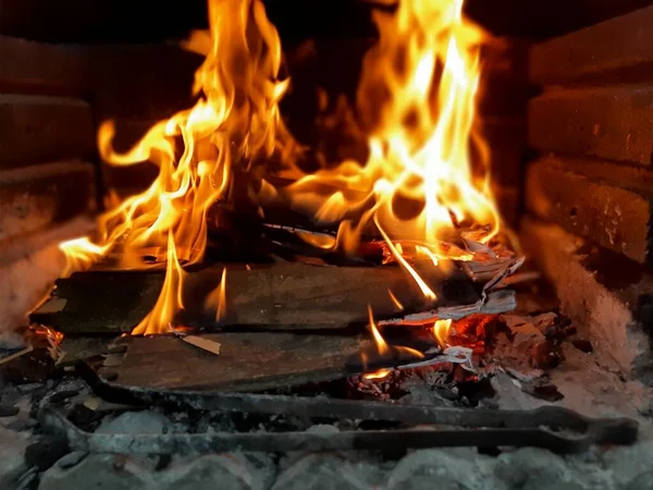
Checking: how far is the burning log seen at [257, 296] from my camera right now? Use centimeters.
76cm.

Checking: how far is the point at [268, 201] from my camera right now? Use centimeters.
83cm.

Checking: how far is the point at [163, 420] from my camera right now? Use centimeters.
68cm.

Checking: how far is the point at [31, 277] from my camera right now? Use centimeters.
85cm.

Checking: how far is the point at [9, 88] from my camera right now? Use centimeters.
86cm.

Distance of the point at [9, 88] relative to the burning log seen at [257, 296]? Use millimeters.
321mm.

